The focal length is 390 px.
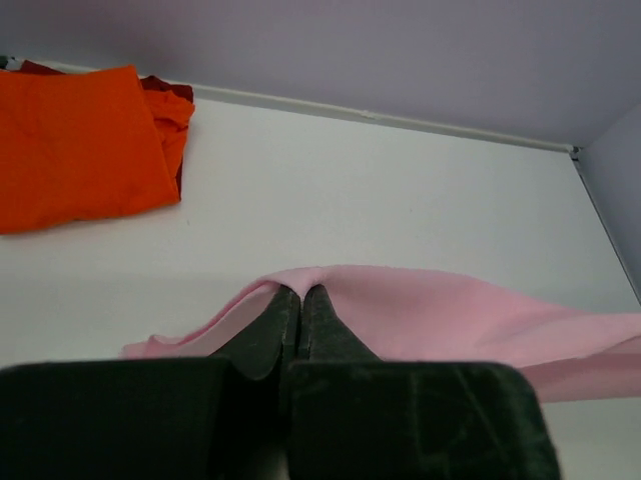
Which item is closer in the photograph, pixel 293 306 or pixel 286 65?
pixel 293 306

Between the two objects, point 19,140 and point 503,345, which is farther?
point 19,140

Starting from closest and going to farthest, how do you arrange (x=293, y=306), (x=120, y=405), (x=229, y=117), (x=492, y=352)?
(x=120, y=405) < (x=293, y=306) < (x=492, y=352) < (x=229, y=117)

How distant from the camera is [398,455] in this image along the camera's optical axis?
2.9 cm

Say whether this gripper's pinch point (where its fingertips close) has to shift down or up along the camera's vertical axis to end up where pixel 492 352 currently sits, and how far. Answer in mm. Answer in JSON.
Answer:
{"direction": "down", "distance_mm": 45}

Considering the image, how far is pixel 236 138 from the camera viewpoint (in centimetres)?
64.2

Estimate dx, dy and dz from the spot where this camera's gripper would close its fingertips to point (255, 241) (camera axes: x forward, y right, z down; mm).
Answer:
(418, -91, -22)

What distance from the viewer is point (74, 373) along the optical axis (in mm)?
33

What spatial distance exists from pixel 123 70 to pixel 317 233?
0.356 metres

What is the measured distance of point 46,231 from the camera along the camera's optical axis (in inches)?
19.26

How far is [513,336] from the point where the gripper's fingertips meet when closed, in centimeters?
15.1

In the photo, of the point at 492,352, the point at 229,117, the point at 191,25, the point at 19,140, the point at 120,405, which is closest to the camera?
the point at 120,405

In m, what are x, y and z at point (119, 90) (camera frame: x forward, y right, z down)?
(0.525, -0.275, -0.210)

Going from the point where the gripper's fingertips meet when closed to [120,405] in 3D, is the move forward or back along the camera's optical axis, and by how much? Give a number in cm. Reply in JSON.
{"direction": "back", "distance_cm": 11.8}

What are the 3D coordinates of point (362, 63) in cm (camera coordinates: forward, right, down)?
(67.0, 6.7, -31.3)

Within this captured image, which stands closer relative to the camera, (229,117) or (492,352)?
(492,352)

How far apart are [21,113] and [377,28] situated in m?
0.514

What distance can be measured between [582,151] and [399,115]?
0.489 m

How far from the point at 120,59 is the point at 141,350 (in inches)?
18.62

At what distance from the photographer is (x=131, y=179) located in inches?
20.09

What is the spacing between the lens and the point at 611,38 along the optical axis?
0.662m

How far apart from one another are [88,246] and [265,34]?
0.408 meters

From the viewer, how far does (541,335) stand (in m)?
0.241

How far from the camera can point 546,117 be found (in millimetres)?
823

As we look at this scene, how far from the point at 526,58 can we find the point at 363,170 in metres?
0.351

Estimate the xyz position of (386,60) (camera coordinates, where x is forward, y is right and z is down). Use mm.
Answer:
(667, 107, -318)

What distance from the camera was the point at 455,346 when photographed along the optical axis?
8.52 inches
